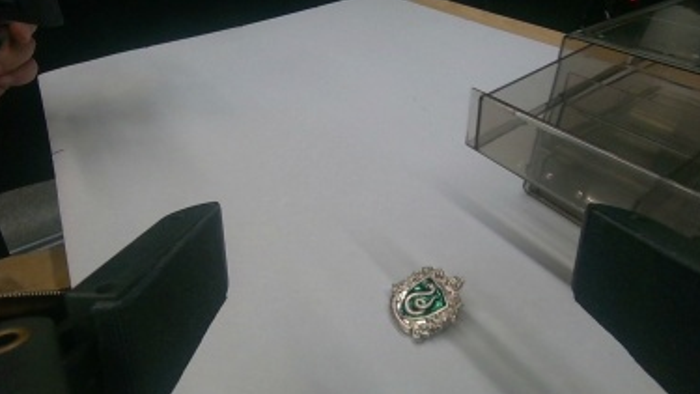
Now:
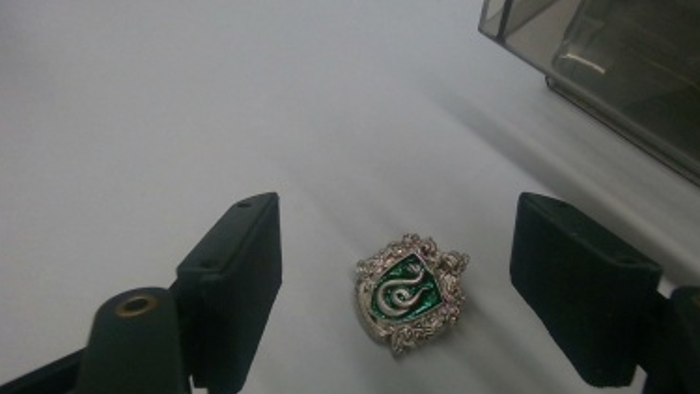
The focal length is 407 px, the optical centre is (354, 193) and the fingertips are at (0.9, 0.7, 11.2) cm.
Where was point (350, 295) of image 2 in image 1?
[385, 305]
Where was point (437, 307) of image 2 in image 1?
[443, 309]
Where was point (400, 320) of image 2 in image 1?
[419, 317]
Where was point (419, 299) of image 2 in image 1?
[431, 304]
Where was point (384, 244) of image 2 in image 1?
[409, 273]
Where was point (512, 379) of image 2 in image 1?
[494, 362]
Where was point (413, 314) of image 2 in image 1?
[427, 313]
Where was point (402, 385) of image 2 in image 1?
[419, 361]
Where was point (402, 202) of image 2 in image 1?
[423, 253]
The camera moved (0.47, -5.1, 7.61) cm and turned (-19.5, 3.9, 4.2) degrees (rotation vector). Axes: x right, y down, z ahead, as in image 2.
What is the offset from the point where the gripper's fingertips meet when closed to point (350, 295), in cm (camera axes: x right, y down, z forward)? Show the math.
Match in image 1: (385, 305)
Lens distortion: small
Without the rotation = (385, 305) rotated by (19.5, -3.9, -4.2) degrees = (359, 162)
Disparity in y = 162 - 295 = -133 px
Pixels from centre = 162 - 193 = -31 px
Depth = (focal length * move down - pixels from centre * move ahead) / disparity = (407 * (-5.1) - (-31) * 7.61) / (-133) = (-2075.7 - (-235.91)) / (-133) = -1839.79 / (-133) = 13.8 cm
Right of the camera = (x - centre x) * depth / focal length = (350 - 354) * 13.8 / 407 = -0.1 cm
Down from the camera = (y - centre y) * depth / focal length = (295 - 193) * 13.8 / 407 = 3.5 cm
From the fingertips = (right, down, depth) - fingertips = (-0.1, 3.5, 13.8) - (0.9, 0.7, 11.2) = (-1.0, 2.8, 2.6) cm
Between the fingers? no
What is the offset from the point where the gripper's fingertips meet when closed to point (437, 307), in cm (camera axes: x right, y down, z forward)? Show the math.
Match in image 1: (443, 309)
Lens distortion: small
Without the rotation = (443, 309) rotated by (19.5, -3.9, -4.2) degrees = (415, 162)
Disparity in y = 162 - 307 = -145 px
Pixels from centre = 162 - 193 = -31 px
Depth = (focal length * move down - pixels from centre * move ahead) / disparity = (407 * (-5.1) - (-31) * 7.61) / (-145) = (-2075.7 - (-235.91)) / (-145) = -1839.79 / (-145) = 12.7 cm
Right of the camera = (x - centre x) * depth / focal length = (437 - 354) * 12.7 / 407 = 2.6 cm
Down from the camera = (y - centre y) * depth / focal length = (307 - 193) * 12.7 / 407 = 3.6 cm
From the fingertips = (right, down, depth) - fingertips = (2.6, 3.6, 12.7) - (0.9, 0.7, 11.2) = (1.7, 2.9, 1.5) cm
Between the fingers? no
